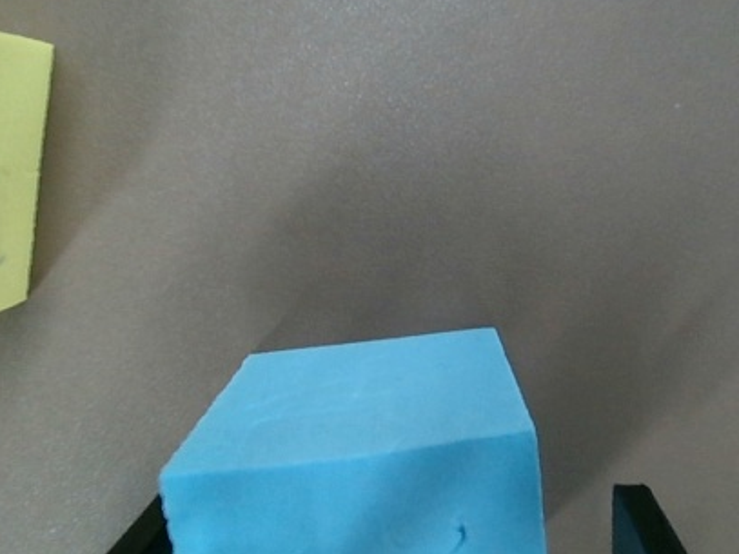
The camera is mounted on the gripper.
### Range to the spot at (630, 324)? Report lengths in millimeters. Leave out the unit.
162

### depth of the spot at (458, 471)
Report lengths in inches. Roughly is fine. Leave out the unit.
4

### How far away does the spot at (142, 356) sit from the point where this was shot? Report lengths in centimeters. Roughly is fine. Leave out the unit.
17

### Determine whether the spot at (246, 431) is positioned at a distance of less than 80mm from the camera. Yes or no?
No.

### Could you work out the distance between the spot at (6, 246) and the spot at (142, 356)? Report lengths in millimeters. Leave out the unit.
38

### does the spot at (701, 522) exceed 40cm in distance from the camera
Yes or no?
No.

